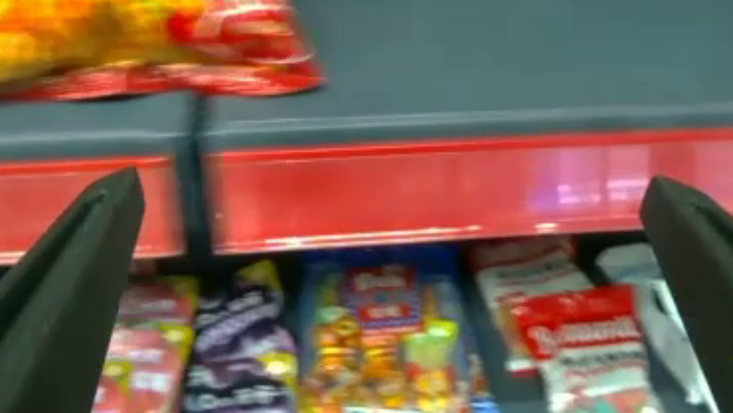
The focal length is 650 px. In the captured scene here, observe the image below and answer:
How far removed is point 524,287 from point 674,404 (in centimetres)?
17.0

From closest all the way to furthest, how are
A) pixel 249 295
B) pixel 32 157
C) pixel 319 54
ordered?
pixel 32 157 → pixel 319 54 → pixel 249 295

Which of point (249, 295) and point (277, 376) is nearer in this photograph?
point (277, 376)

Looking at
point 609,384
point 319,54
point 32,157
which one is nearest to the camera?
point 32,157

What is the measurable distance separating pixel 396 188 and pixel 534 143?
0.05m

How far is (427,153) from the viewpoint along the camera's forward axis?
0.801ft

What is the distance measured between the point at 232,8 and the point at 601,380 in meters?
0.49

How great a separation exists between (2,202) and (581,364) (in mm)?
509

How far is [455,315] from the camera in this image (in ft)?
2.06

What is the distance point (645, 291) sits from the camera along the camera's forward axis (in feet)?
2.12

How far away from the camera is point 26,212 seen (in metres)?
0.24

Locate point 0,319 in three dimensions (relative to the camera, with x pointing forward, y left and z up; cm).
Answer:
(8.6, 4.9, -1.5)

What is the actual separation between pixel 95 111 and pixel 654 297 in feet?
1.82

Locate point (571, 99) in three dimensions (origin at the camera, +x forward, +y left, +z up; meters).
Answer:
(0.260, -0.081, 0.042)

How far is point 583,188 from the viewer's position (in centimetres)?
25.2

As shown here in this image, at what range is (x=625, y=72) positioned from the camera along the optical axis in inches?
10.90

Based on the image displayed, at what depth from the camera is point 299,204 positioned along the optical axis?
246 millimetres

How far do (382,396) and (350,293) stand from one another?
112 millimetres

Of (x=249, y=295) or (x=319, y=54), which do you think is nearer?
(x=319, y=54)

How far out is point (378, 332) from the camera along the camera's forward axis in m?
0.60

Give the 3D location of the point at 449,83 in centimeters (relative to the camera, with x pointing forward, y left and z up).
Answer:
(27.0, -3.4, 5.0)

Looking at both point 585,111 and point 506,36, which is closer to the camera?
point 585,111

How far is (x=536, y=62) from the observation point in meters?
0.28
